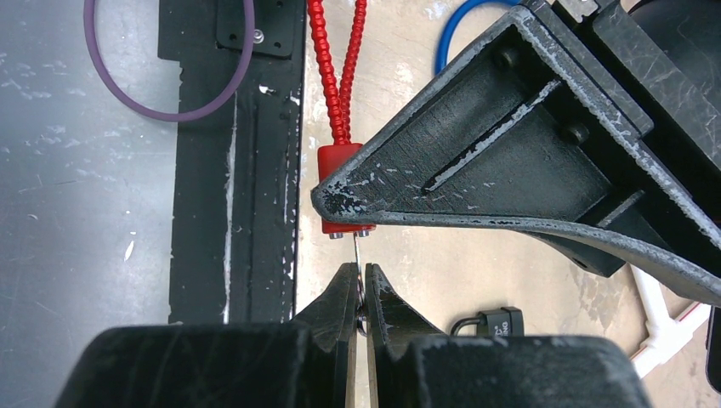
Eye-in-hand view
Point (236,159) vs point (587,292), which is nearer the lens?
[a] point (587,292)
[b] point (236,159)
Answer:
b
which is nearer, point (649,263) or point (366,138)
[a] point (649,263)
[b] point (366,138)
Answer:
a
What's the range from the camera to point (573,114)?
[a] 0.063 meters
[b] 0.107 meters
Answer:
b
